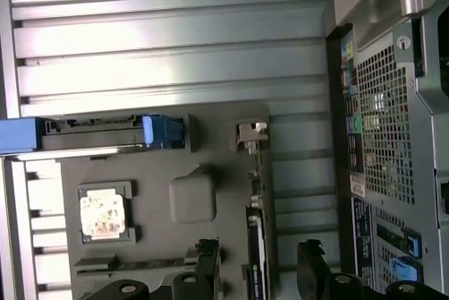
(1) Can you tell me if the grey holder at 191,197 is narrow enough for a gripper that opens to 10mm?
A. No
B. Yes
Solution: A
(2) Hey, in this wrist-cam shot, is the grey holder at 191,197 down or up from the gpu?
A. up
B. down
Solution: A
